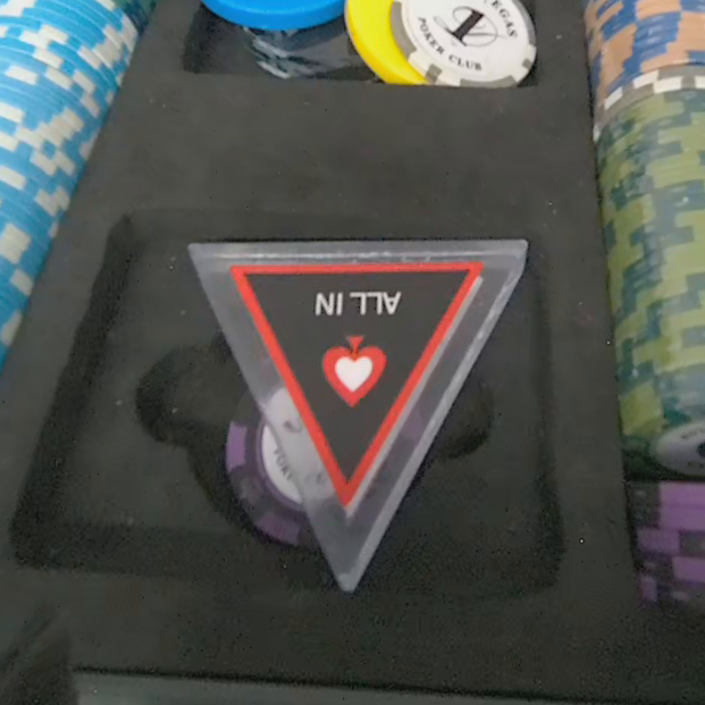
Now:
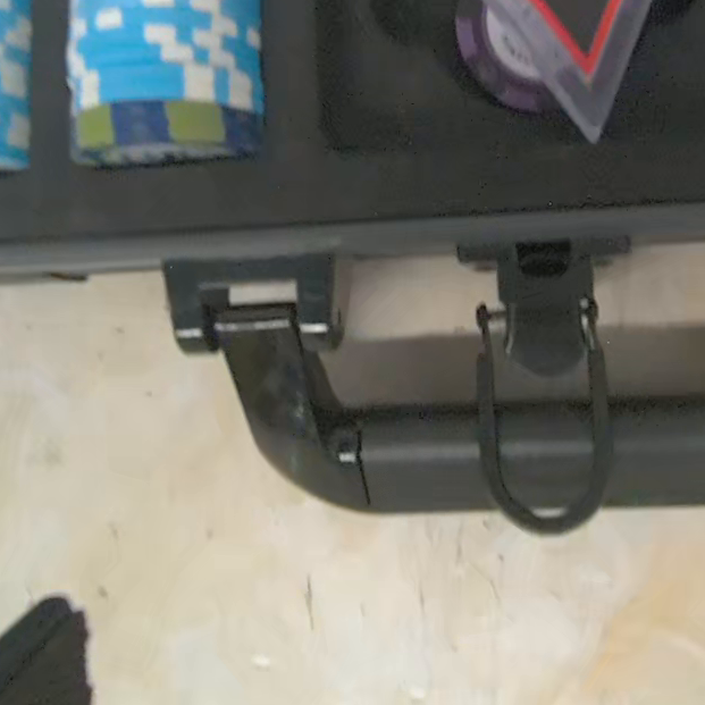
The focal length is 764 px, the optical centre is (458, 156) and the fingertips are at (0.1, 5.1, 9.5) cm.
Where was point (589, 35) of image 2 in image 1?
[355, 460]
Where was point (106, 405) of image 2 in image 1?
out of view
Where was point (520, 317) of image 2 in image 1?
out of view
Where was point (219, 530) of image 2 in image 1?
out of view
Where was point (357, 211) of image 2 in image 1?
[10, 652]
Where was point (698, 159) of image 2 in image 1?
[461, 633]
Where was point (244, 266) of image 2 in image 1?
out of view
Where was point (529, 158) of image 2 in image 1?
[256, 603]
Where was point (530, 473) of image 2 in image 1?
out of view
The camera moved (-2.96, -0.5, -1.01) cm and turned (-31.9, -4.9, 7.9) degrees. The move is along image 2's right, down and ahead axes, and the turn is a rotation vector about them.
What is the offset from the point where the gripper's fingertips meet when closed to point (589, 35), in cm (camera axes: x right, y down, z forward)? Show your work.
Match in image 1: (355, 460)
Lens distortion: small
With the camera's turn undone = (355, 460) rotated by (31.9, 4.9, -7.9) degrees = (438, 25)
Disparity in x = 438 - 589 = -151 px
Pixels from centre = 438 - 458 = -20 px
Depth = (focal length * move right - pixels from centre * move ahead) / disparity = (764 * (-2.96) - (-20) * (-1.01)) / (-151) = (-2261.44 - 20.2) / (-151) = -2281.64 / (-151) = 15.1 cm
Right of the camera ~ 2.6 cm
Down from the camera ~ -2.2 cm
From the fingertips = (right, down, depth) - fingertips = (2.6, -2.2, 15.1) - (0.1, 5.1, 9.5) = (2.5, -7.3, 5.6) cm
Between the fingers? no
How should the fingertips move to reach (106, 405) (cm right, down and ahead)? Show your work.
Match in image 1: out of view, so can't triangulate
Depth ~ 20.2 cm
Right of the camera ~ -9.3 cm
Down from the camera ~ 6.1 cm
From the fingertips = (right, down, depth) - fingertips = (-9.3, 6.1, 20.2) - (0.1, 5.1, 9.5) = (-9.4, 1.0, 10.7) cm
Between the fingers? no
